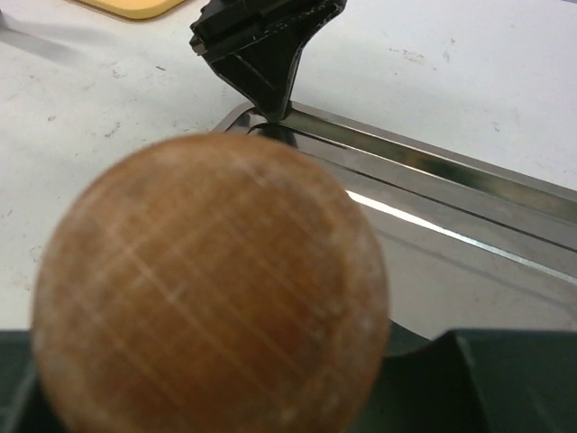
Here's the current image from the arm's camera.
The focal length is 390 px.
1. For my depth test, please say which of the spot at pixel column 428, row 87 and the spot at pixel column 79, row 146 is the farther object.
The spot at pixel column 428, row 87
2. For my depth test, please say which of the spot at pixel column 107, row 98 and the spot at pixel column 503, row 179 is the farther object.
The spot at pixel column 107, row 98
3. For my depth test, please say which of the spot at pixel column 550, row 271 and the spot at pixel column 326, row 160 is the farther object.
The spot at pixel column 326, row 160
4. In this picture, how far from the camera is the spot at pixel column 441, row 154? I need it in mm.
Around 302 millimetres
